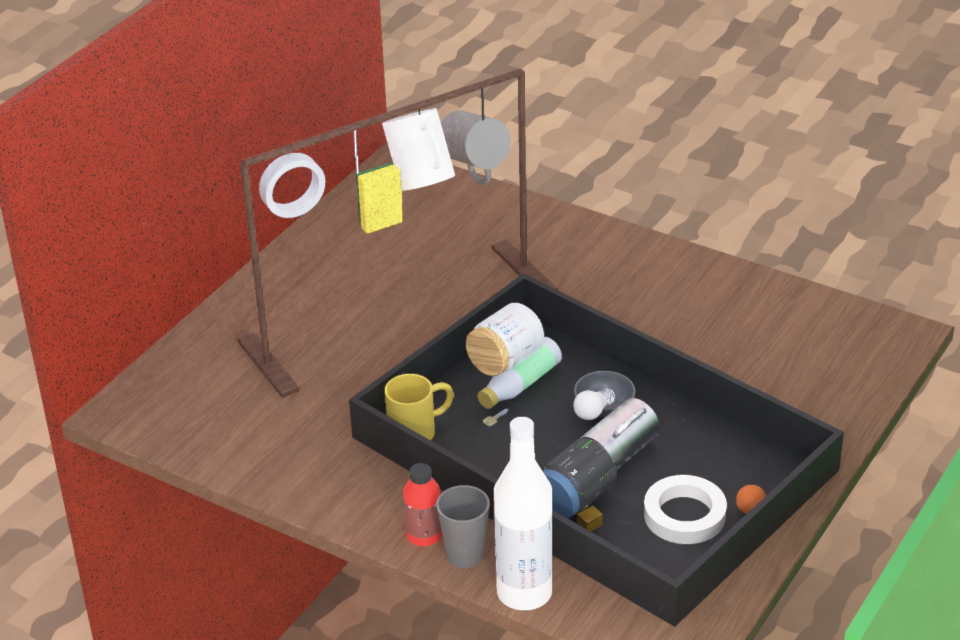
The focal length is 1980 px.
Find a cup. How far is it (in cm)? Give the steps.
Location: (463, 524)
Edge pixels: (459, 486), (475, 565)
Span in the image = sqrt((475 - 459)**2 + (565 - 486)**2) = 81 px
Actual span ~ 11.1 cm
Distance = focal length * actual span / span in the image = 1980 * 11.1 / 81 = 271.3 cm
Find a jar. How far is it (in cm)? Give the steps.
Location: (505, 339)
Edge pixels: (472, 361), (537, 317)
Span in the image = sqrt((537 - 472)**2 + (361 - 317)**2) = 78 px
Actual span ~ 11.9 cm
Distance = focal length * actual span / span in the image = 1980 * 11.9 / 78 = 302.1 cm
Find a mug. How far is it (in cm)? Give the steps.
Location: (415, 402)
Edge pixels: (387, 383), (441, 413)
Span in the image = sqrt((441 - 387)**2 + (413 - 383)**2) = 62 px
Actual span ~ 9.6 cm
Distance = focal length * actual span / span in the image = 1980 * 9.6 / 62 = 306.6 cm
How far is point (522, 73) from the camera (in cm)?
304.7
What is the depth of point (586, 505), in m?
2.791
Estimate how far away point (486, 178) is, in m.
3.116
